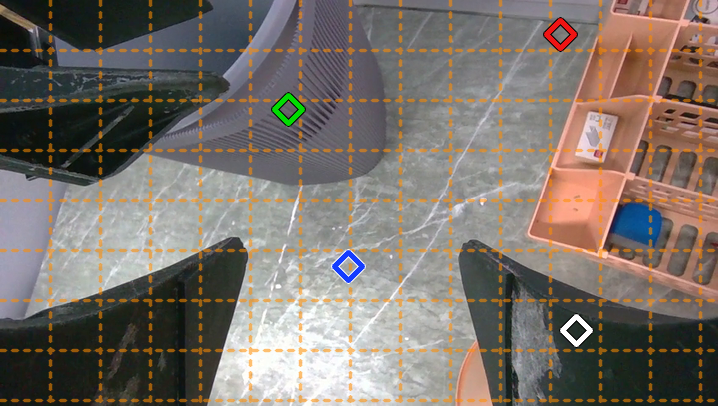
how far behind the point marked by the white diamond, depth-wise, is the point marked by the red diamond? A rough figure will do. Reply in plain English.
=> Around 405 millimetres, I think.
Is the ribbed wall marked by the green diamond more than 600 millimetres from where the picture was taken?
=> no
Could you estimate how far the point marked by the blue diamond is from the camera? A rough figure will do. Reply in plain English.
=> Maybe 518 millimetres.
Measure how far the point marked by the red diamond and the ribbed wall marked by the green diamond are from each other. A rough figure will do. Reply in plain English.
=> The distance is about 394 millimetres.
